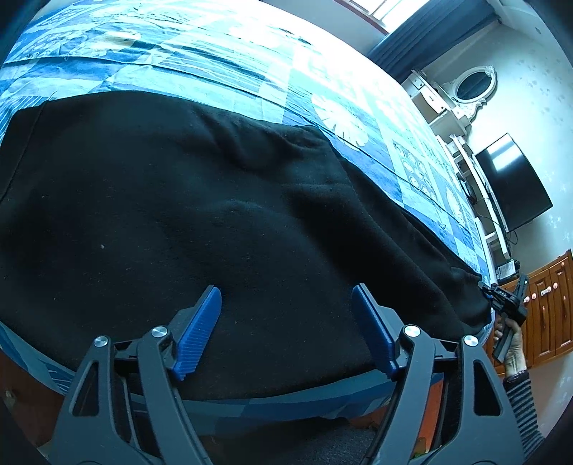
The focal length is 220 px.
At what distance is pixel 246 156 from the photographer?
0.161 m

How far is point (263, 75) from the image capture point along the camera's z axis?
271 millimetres

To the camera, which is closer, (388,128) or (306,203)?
(306,203)

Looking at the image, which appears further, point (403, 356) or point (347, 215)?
point (347, 215)

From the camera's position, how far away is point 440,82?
74.15 inches

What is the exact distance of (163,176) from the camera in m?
0.117

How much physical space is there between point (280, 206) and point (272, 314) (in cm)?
7.7

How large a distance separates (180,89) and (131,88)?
0.057 meters

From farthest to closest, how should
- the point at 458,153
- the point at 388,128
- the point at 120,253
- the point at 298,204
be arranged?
the point at 458,153
the point at 388,128
the point at 298,204
the point at 120,253

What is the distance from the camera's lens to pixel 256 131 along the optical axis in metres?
0.171

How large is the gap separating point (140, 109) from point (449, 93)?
3.168m

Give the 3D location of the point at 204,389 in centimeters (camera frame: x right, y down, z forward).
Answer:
(-4.1, 7.9, 8.5)

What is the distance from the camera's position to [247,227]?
5.34 inches

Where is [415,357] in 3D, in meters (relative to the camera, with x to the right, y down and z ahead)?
(0.042, 0.041, 0.055)

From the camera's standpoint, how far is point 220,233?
4.90 inches

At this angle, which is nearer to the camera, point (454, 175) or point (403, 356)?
point (403, 356)

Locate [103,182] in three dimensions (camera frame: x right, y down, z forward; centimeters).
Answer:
(-10.5, -2.9, 9.3)

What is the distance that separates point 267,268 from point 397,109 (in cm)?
79.8

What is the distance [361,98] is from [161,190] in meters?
0.534

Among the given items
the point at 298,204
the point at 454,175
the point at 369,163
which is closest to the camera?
the point at 298,204

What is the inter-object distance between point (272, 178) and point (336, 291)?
10.0 centimetres

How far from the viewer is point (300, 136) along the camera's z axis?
20.7 cm

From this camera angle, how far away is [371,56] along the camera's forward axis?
77.08 inches
